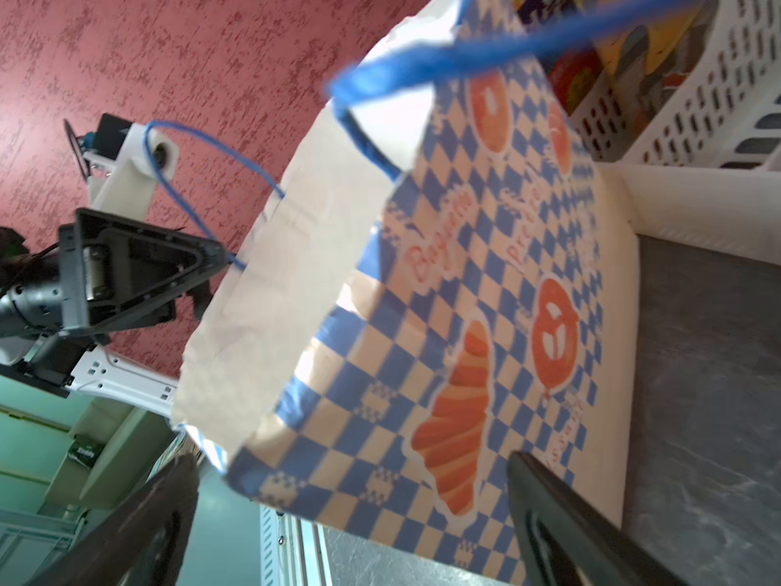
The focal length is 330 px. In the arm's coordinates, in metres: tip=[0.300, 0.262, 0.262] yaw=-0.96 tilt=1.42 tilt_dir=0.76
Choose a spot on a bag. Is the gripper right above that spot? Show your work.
Bag: at (399, 348)
Where the gripper would land: below the image
Error right in the image ≈ 0.021 m
Error up in the image ≈ 0.034 m
Image right, in the arm's axes = (cos(yaw), sin(yaw)) = (cos(-0.96), sin(-0.96)) = (0.574, -0.819)
Image up, in the arm's axes = (-sin(yaw), cos(yaw)) = (0.819, 0.574)
Move = error right × image right + error up × image up = 0.021 × (0.574, -0.819) + 0.034 × (0.819, 0.574) = (0.040, 0.002) m
Goal = tip + move = (0.300, 0.262) + (0.040, 0.002) = (0.340, 0.264) m
Distance to move = √(0.040² + 0.002²) = 0.040 m
Lined up (within 0.02 m)? 0.040 ≥ 0.02, so no
